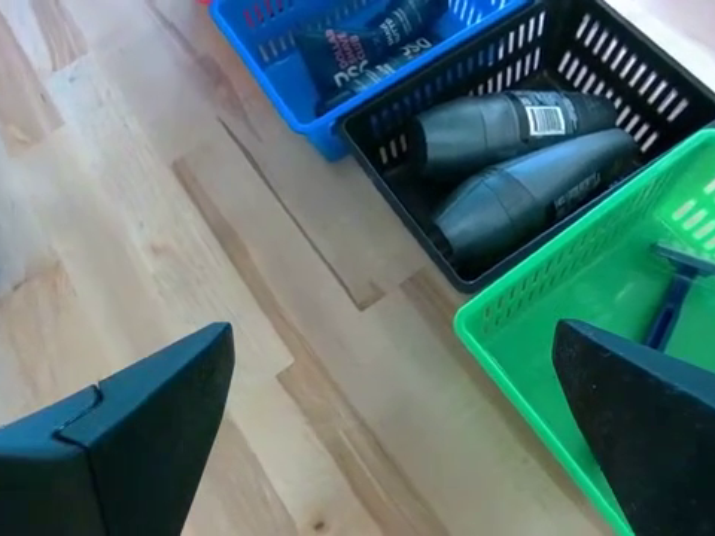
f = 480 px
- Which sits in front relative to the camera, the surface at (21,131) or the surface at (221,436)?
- the surface at (221,436)
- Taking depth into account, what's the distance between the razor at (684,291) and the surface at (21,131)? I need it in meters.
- 0.427 m
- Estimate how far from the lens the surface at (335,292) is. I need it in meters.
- 0.273 m
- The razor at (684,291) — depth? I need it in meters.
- 0.239 m
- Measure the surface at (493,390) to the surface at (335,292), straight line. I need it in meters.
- 0.099 m
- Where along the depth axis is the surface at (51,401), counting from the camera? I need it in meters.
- 0.273 m
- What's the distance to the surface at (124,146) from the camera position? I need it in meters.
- 0.325 m
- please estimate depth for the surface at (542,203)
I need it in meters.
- 0.230 m
